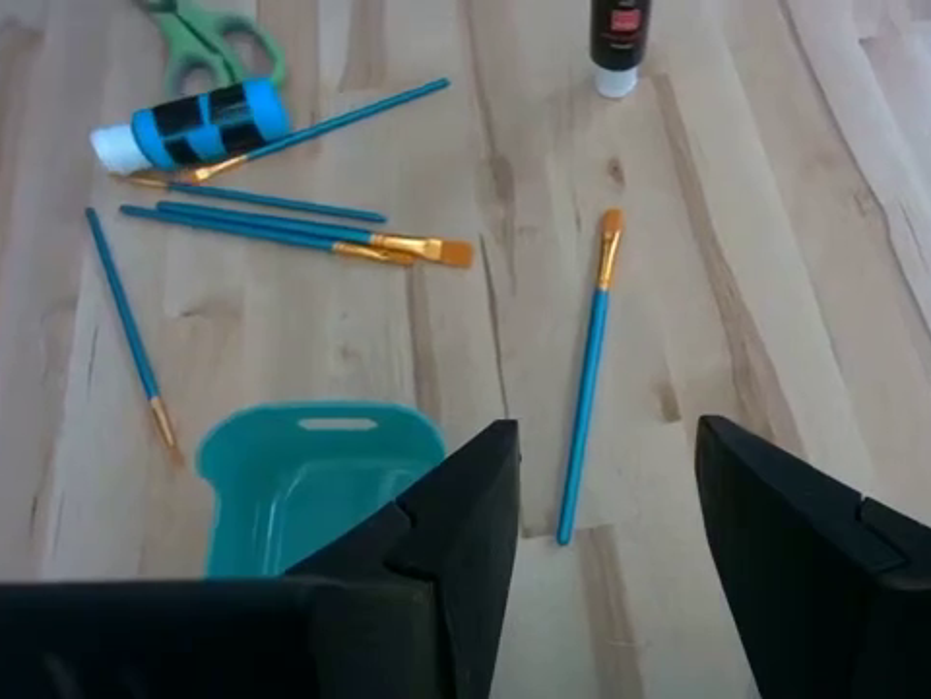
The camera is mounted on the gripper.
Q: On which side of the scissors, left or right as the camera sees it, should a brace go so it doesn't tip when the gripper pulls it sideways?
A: right
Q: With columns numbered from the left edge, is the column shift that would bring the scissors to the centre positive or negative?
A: positive
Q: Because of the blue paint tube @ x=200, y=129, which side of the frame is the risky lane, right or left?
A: left
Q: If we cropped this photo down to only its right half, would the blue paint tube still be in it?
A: no
